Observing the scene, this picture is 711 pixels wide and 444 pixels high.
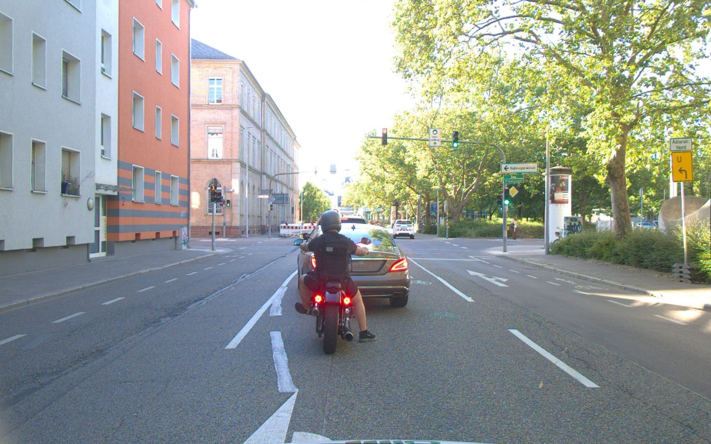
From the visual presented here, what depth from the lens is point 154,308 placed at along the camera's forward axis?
10726 millimetres

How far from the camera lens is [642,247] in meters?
18.2

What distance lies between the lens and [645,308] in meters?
11.1

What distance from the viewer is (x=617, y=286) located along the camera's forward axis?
1506 centimetres

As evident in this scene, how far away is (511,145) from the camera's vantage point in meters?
50.2

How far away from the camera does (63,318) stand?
379 inches

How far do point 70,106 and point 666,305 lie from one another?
16.7 metres

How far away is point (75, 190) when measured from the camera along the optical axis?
18292mm

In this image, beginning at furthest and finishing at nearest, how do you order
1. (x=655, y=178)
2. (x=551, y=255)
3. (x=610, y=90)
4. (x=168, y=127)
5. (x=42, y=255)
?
(x=168, y=127) > (x=551, y=255) > (x=655, y=178) > (x=610, y=90) > (x=42, y=255)

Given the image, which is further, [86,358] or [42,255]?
[42,255]

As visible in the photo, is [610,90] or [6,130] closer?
[6,130]

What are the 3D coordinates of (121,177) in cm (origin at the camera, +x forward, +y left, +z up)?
(2199, 882, 143)

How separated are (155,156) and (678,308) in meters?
21.2

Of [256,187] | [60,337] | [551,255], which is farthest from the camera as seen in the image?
[256,187]

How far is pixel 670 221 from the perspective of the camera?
17.9 metres

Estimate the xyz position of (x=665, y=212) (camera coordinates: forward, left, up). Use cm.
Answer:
(1832, -931, 17)

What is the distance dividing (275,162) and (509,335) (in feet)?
207

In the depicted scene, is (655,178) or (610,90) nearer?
(610,90)

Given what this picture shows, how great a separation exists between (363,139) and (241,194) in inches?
1101

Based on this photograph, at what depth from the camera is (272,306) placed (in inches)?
425

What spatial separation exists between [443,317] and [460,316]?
10.6 inches

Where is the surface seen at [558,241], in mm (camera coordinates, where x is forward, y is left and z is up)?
(26307, -8665, -968)

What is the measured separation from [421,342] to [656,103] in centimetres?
1740
